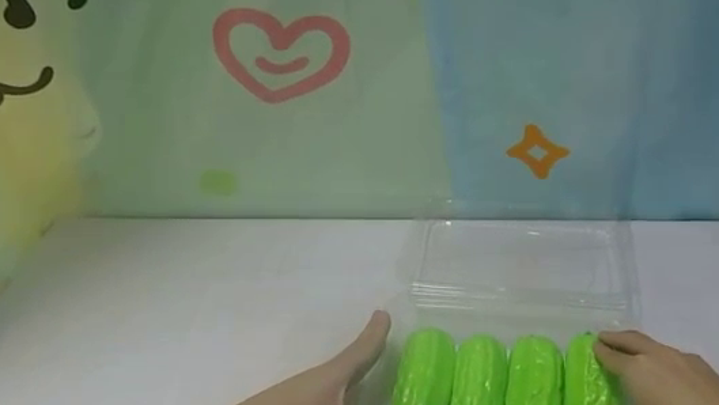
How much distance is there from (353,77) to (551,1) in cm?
20.4

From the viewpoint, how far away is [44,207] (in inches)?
31.25

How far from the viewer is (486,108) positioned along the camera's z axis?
2.137 ft

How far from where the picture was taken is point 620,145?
643 millimetres

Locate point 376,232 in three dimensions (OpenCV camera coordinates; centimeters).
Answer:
(2.0, 3.7, 73.8)

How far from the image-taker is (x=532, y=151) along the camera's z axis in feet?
2.204

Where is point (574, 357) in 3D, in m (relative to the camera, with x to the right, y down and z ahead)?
(0.176, 0.142, 0.531)

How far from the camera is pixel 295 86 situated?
0.674 m

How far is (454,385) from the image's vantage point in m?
0.537

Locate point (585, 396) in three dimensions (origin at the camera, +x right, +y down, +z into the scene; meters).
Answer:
(0.176, 0.170, 0.506)

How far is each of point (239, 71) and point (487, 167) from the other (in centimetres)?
27.0

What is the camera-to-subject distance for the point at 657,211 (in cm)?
69.1

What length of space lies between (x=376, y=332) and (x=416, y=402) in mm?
71

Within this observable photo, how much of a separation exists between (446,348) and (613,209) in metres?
0.271

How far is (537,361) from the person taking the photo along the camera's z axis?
0.533 m

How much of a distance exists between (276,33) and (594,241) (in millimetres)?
394

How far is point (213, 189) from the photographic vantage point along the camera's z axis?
80.3 cm
